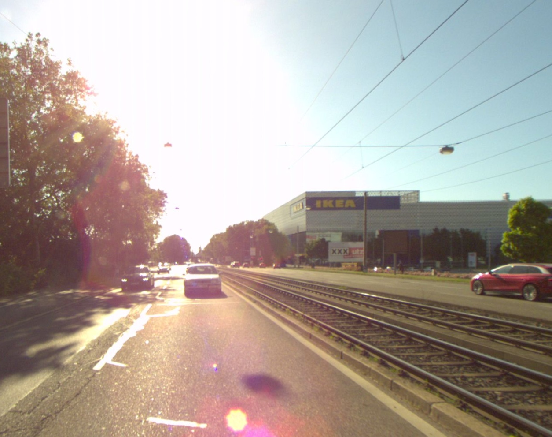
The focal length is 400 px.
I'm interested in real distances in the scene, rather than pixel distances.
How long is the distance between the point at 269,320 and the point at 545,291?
12635 mm

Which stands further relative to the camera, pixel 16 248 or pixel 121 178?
pixel 121 178

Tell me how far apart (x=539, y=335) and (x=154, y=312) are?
9.93m

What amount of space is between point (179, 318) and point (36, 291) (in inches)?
548

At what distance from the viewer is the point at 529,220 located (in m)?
37.8

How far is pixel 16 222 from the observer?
2402 centimetres

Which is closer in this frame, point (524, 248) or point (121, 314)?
point (121, 314)

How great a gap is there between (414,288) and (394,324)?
16.0 m

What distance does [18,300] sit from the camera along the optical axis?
14951 mm

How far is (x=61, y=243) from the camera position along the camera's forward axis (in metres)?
28.5

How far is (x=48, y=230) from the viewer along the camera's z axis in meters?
27.7

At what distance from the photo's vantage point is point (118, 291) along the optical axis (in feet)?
71.8

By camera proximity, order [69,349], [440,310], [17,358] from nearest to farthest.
[17,358], [69,349], [440,310]

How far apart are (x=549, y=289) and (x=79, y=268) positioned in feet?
106

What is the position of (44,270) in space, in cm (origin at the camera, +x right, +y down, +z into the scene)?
(-1397, 300, 2146)

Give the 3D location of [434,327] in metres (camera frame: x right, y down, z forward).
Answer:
(3.88, 2.88, 11.29)

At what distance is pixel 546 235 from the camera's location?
37.5 metres

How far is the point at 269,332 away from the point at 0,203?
72.3 ft

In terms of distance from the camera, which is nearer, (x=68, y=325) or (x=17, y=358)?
(x=17, y=358)

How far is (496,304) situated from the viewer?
17.8m

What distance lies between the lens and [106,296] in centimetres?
1887

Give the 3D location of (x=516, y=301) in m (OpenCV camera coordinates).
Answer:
(9.70, 3.62, 19.29)

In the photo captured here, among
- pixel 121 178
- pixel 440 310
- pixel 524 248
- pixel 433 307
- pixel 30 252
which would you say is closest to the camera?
pixel 440 310
